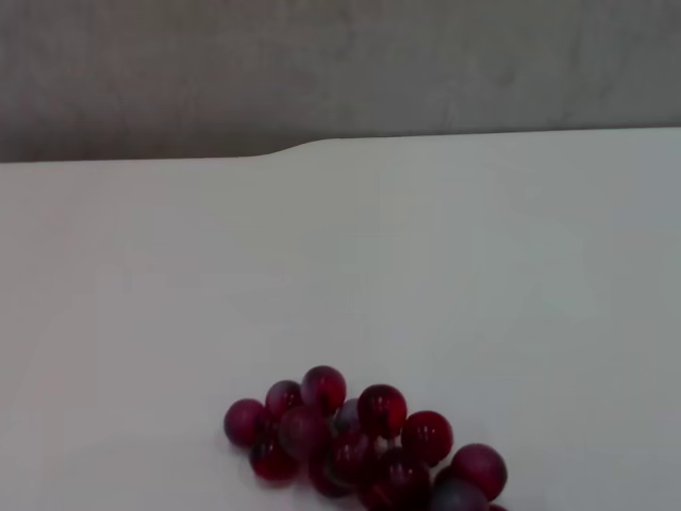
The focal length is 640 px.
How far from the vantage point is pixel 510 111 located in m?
0.468

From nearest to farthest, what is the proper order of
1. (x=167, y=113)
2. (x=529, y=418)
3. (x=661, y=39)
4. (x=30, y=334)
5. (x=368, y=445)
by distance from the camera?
(x=368, y=445)
(x=529, y=418)
(x=30, y=334)
(x=661, y=39)
(x=167, y=113)

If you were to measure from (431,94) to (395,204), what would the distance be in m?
0.098

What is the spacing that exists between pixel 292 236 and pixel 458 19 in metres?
0.183

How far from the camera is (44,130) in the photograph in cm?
51.5

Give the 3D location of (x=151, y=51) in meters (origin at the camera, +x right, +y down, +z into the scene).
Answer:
(-0.140, -0.147, 0.465)

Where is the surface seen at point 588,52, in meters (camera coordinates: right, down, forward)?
(0.162, -0.137, 0.436)

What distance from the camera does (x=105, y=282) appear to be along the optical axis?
376mm

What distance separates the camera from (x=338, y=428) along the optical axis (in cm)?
25.9

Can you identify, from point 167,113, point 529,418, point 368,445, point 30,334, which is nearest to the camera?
point 368,445

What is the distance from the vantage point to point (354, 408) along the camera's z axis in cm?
26.0

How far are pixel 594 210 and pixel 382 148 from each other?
0.157 metres

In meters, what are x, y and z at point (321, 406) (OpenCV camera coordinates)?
(-0.011, 0.061, 0.264)

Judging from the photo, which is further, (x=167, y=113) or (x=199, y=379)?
(x=167, y=113)

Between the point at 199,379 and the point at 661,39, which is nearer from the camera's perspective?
the point at 199,379

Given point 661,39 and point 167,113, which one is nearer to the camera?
point 661,39

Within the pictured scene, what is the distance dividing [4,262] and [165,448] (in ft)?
0.636

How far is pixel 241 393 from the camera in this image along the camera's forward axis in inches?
11.87

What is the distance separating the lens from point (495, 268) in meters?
0.365

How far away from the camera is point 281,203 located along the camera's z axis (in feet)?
1.415

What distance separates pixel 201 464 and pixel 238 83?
0.972ft

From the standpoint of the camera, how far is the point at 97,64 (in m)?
0.475

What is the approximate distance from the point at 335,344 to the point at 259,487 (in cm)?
8.5
